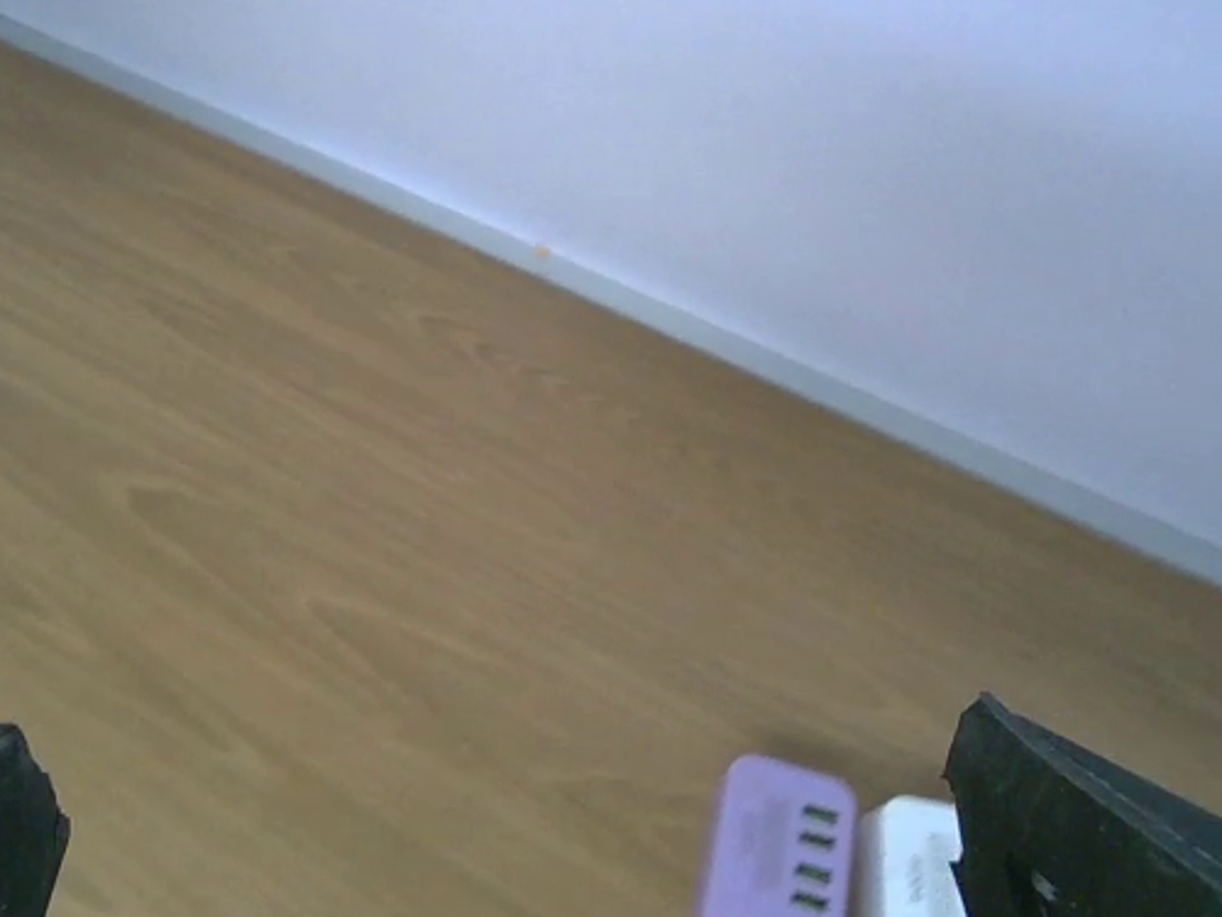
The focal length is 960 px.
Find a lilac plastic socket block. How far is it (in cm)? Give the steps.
Location: (775, 888)
Endpoints: (704, 889), (843, 913)
Apparent span = sqrt((843 - 704)^2 + (913 - 889)^2) = 141 px
True span: about 5.1 cm
Depth = focal length * true span / apparent span = 960 * 5.1 / 141 = 34.7 cm
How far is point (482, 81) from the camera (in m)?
0.482
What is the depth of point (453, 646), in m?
0.425
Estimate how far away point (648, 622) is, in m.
0.434
